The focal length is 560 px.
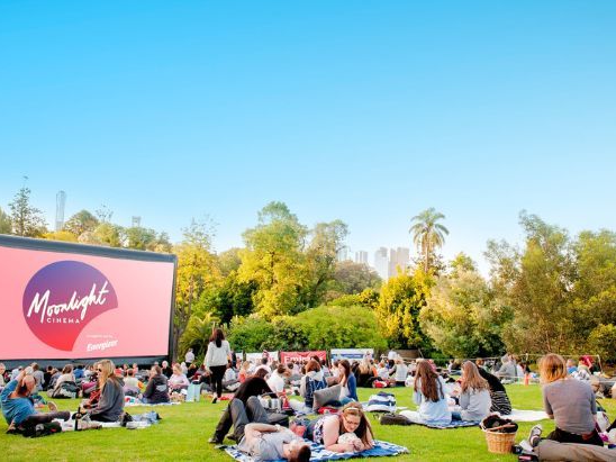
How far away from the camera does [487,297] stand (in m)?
35.4

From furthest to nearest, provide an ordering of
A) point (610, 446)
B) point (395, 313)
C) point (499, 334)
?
point (395, 313) → point (499, 334) → point (610, 446)

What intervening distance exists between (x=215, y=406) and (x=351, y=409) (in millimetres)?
5953

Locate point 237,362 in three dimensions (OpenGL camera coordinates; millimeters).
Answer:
(-2934, -5518, -23629)

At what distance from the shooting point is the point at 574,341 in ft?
90.4

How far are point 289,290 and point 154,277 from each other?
679 inches

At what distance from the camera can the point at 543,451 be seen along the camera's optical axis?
5944 millimetres

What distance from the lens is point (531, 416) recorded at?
32.8ft

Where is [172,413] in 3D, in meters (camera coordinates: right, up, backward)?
(-2.58, -3.48, -10.82)

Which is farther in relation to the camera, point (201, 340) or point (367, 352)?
point (201, 340)

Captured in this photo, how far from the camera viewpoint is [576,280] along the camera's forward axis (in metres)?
28.9

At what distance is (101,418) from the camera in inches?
351

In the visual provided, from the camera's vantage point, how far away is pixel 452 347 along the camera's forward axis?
3520 centimetres

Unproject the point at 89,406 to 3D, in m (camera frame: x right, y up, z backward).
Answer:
(-3.60, -2.89, -9.39)

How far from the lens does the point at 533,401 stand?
1264 centimetres

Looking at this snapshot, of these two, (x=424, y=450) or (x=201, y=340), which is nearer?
(x=424, y=450)

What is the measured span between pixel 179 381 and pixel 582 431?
35.8ft

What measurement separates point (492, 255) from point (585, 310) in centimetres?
595

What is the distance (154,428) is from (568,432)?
19.6ft

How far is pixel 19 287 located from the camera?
18217mm

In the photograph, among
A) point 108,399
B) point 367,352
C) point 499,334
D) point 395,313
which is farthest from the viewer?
point 395,313

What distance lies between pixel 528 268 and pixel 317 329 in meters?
12.7

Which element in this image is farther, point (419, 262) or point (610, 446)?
point (419, 262)
